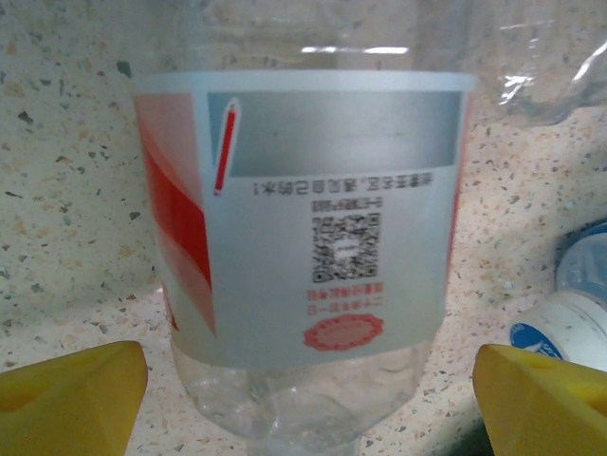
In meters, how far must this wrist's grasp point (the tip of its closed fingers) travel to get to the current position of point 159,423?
0.073

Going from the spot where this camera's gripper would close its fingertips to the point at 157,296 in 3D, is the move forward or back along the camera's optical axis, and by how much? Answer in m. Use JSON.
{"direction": "forward", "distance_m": 0.023}

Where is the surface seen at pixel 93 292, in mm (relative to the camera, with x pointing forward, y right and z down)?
(110, -63, 19)

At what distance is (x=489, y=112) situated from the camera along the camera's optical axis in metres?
0.129

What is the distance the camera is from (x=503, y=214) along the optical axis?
0.144 meters

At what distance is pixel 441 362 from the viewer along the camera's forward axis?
0.159m

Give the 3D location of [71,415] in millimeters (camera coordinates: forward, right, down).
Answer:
(66, -42, 34)

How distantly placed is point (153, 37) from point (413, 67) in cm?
7.7

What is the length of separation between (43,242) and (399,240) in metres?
0.098

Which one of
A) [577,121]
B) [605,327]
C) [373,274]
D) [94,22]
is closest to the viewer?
[373,274]

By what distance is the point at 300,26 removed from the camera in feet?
0.340

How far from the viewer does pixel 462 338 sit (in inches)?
6.23

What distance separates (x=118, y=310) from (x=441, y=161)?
0.103 m

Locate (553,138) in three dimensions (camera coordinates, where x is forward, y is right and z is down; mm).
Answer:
(139, 95, -34)

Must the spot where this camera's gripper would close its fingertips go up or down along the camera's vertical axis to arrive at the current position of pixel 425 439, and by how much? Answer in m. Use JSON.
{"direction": "down", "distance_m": 0.065}

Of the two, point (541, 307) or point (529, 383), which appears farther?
point (541, 307)

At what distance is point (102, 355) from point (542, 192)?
0.160 metres

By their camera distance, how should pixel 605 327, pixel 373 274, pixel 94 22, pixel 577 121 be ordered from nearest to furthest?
pixel 373 274
pixel 94 22
pixel 605 327
pixel 577 121

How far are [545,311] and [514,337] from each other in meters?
0.017

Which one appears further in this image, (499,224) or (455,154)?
(499,224)

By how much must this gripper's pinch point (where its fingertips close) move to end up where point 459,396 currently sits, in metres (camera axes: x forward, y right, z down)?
(0.076, 0.071, 0.044)

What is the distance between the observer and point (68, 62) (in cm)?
9.2

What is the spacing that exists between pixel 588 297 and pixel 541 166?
5.1 cm

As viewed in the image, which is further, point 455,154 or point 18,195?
point 18,195

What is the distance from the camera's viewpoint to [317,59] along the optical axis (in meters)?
0.108

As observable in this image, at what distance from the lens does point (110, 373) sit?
7.8cm

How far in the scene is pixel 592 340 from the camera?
0.115 m
